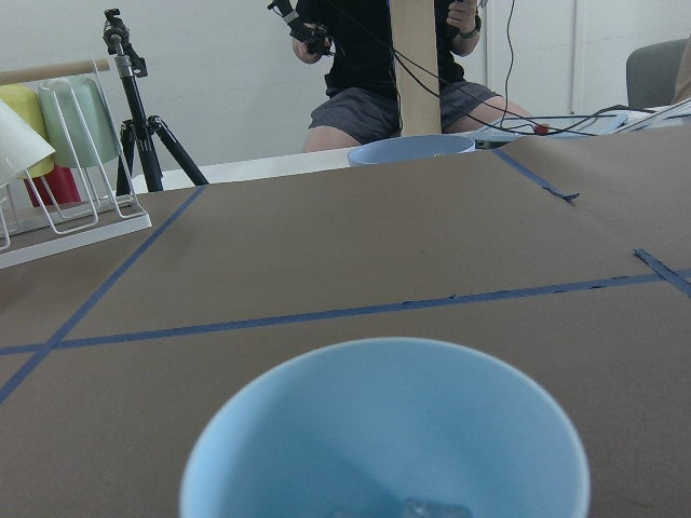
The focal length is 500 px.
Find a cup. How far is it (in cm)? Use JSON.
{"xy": [379, 432], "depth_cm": 17.5}
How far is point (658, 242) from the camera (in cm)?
35.7
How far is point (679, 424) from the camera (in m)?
0.202
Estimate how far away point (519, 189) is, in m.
0.503
